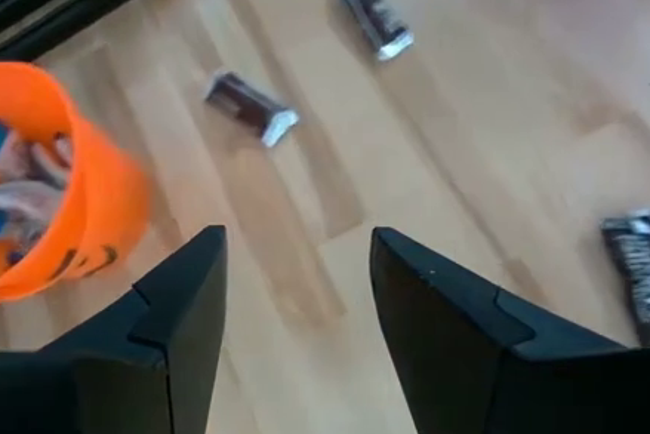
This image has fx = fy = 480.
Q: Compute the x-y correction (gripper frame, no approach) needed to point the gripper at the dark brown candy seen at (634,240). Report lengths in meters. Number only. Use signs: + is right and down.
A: [0.196, 0.075]
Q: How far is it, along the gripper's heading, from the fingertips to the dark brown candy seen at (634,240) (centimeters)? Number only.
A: 14.2
